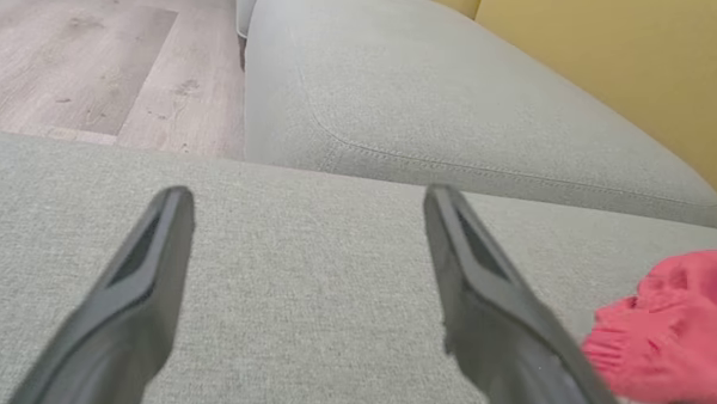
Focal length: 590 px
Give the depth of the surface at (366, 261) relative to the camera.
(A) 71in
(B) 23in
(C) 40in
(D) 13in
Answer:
D
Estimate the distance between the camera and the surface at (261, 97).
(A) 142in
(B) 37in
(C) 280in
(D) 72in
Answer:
B
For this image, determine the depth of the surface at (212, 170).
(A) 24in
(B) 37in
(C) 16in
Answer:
C
